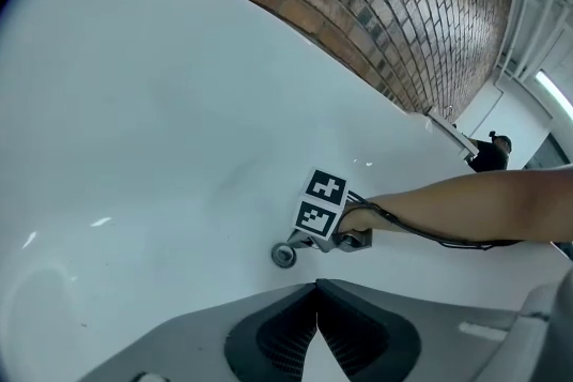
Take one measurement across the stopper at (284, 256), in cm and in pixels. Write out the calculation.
Real span ≈ 6.4 cm
Opposite edges: (274, 246), (293, 265)
Span in pixels = sqrt((293 - 274)^2 + (265 - 246)^2) = 27 px
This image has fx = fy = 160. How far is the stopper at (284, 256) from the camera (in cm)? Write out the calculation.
Depth = focal length * real span / span in pixels = 160 * 6.4 / 27 = 37.9 cm
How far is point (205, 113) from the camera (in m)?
0.246
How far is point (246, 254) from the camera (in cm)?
34.2
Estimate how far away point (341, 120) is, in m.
0.405
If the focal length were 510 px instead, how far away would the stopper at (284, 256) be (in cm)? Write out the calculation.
Depth = focal length * real span / span in pixels = 510 * 6.4 / 27 = 120.9 cm
